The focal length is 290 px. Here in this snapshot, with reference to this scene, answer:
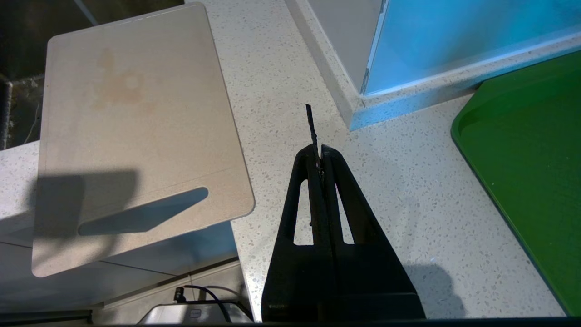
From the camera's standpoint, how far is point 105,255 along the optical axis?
31.7cm

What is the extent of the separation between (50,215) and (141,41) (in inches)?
10.99

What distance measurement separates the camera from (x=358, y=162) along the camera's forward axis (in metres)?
0.355

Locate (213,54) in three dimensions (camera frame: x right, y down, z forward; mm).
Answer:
(-116, -168, 439)

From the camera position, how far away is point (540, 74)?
0.371 meters

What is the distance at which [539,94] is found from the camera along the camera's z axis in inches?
14.99

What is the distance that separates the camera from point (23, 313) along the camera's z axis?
30.99 inches

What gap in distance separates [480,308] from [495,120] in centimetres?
23.6

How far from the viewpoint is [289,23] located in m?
0.466

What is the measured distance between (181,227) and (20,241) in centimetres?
25.4

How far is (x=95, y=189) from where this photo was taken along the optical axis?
34.8 cm

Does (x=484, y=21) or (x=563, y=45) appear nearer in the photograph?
(x=484, y=21)

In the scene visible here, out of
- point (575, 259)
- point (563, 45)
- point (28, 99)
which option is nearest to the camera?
point (575, 259)

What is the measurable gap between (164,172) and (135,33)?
25.7 centimetres

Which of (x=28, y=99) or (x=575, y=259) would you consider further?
(x=28, y=99)

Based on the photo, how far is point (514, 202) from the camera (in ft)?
1.067

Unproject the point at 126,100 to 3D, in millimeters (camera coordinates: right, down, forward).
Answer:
(-227, -91, 402)

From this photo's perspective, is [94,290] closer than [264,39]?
No

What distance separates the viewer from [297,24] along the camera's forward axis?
451 mm

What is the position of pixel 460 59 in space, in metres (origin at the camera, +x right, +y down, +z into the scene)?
(0.206, -0.128, 0.347)

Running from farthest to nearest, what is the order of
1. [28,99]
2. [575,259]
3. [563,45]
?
[28,99], [563,45], [575,259]

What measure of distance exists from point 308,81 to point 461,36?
0.622 ft

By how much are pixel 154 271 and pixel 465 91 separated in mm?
858
